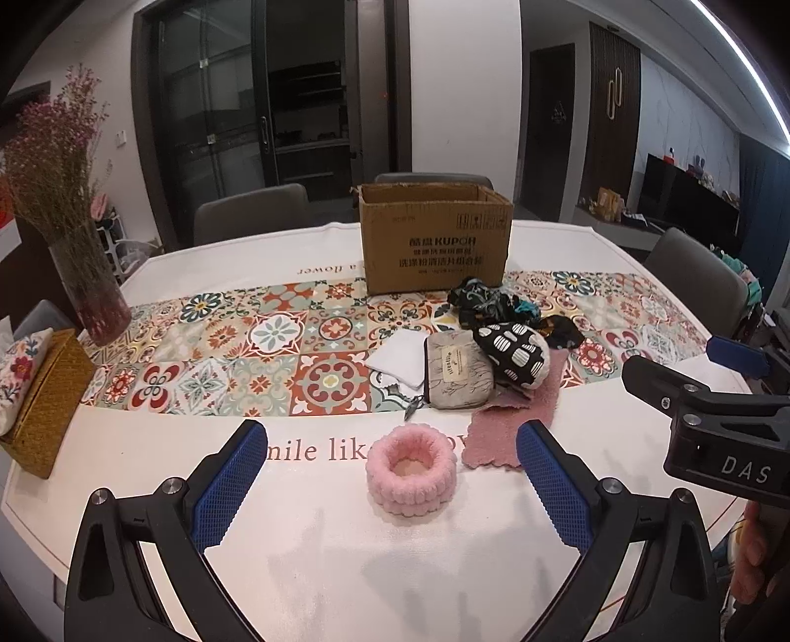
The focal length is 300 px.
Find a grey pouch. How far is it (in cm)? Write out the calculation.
Location: (459, 375)
Edges: (426, 369), (492, 369)
Size in pixels = 492 - 426 = 66 px
Actual size ≈ 7.6 cm
Distance from the camera = focal length × actual size / size in pixels = 300 × 7.6 / 66 = 34.5 cm
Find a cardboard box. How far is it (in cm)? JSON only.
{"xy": [426, 235], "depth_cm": 43.0}
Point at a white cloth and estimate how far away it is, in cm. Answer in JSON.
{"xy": [399, 357], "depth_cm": 37.8}
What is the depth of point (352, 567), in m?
0.200
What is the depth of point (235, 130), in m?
1.232
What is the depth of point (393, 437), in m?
0.246
